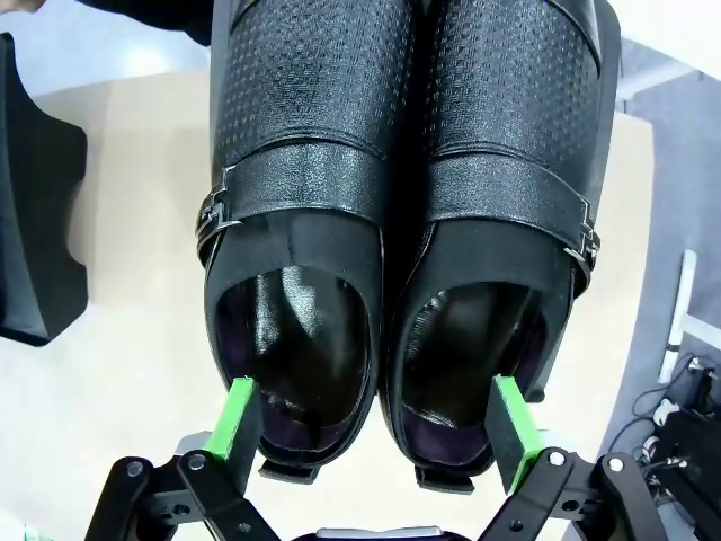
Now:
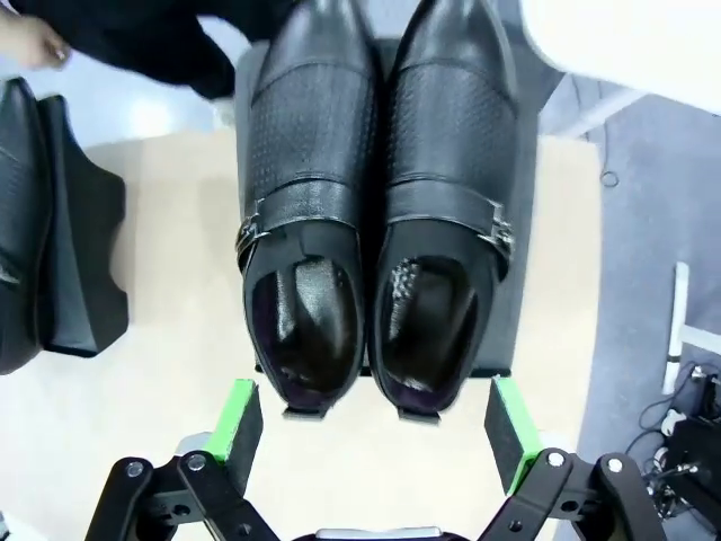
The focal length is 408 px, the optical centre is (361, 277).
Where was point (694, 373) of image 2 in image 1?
[691, 364]
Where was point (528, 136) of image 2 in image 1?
[608, 106]
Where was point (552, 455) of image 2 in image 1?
on the gripper
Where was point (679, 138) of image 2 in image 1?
[698, 122]
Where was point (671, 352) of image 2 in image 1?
[671, 340]
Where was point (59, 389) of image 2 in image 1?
[19, 370]
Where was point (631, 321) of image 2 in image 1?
hidden
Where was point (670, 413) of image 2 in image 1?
[664, 402]
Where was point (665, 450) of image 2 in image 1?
[655, 439]
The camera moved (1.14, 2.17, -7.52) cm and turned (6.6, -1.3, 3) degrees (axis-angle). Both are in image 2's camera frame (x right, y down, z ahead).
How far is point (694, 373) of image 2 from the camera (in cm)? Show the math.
Same point in image 1: (691, 364)
Lens distortion: too large to triangulate
Depth by eye ~ 115.6 cm
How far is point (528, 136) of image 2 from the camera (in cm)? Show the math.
Same point in image 1: (608, 106)
Lens distortion: too large to triangulate
Depth by eye ~ 24.8 cm
